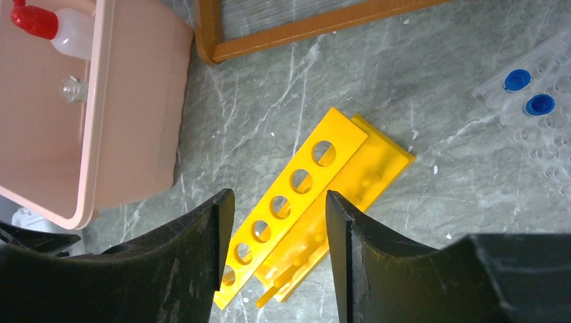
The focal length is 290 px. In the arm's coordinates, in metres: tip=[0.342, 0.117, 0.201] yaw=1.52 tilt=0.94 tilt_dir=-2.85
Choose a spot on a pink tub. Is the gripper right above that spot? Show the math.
Pink tub: pixel (88, 154)
Where the gripper would land: (357, 176)
Error right in the image ~ -0.241 m
Error up in the image ~ 0.025 m
Image right, in the arm's axes = (cos(yaw), sin(yaw)) = (cos(1.52), sin(1.52)) = (0.051, 0.999)
Image up, in the arm's axes = (-sin(yaw), cos(yaw)) = (-0.999, 0.051)
Move = error right * image right + error up * image up = -0.241 * (0.051, 0.999) + 0.025 * (-0.999, 0.051) = (-0.037, -0.239) m
Goal = tip + move = (0.342, 0.117) + (-0.037, -0.239) = (0.305, -0.122) m
Distance to move = sqrt((-0.037)**2 + (-0.239)**2) = 0.242 m
Lined up (within 0.02 m)? 0.242 >= 0.02, so no
